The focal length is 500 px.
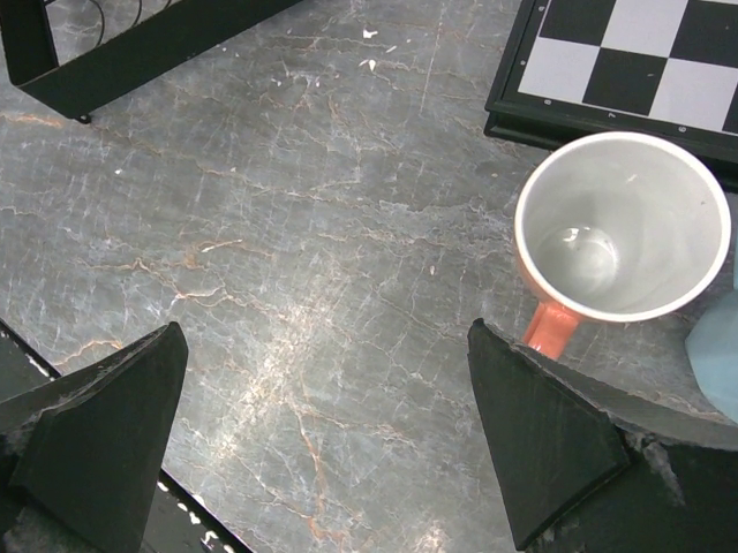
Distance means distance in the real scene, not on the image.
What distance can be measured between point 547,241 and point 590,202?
4.2 centimetres

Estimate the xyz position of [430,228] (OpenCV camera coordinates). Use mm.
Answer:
(40, -32, 338)

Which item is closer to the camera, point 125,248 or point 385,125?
point 385,125

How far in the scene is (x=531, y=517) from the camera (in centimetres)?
10.5

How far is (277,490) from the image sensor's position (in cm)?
33.1

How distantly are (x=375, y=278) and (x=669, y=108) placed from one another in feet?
0.632

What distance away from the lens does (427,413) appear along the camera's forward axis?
32.0 cm

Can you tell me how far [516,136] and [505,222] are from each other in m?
0.057

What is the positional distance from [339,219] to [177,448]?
20.3 centimetres

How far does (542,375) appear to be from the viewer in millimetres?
101

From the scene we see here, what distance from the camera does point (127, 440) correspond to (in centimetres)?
10.2

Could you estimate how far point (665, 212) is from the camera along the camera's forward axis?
24.5 centimetres

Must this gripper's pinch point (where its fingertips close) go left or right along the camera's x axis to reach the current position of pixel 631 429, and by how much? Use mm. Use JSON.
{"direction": "right", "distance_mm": 51}

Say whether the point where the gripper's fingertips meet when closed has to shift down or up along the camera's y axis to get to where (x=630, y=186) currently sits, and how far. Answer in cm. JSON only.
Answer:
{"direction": "up", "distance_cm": 6.2}

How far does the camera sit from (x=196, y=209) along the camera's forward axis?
375mm

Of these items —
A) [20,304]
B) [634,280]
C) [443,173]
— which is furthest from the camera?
[20,304]

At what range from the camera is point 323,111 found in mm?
366

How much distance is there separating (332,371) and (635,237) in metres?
0.197

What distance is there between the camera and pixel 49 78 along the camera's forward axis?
334 mm

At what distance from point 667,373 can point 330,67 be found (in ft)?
0.985

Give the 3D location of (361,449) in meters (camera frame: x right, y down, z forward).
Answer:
(-0.005, 0.113, 0.324)

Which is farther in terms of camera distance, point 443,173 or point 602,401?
point 443,173

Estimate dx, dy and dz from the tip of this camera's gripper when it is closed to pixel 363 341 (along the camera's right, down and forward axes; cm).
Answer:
(0.9, 2.6, 18.6)

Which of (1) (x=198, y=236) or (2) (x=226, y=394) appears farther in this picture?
(1) (x=198, y=236)

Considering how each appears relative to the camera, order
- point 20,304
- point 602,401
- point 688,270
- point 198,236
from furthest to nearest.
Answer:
1. point 20,304
2. point 198,236
3. point 688,270
4. point 602,401

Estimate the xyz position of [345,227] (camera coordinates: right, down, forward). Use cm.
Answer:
(-1.7, -3.4, 34.9)

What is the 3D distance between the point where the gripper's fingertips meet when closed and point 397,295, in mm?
189
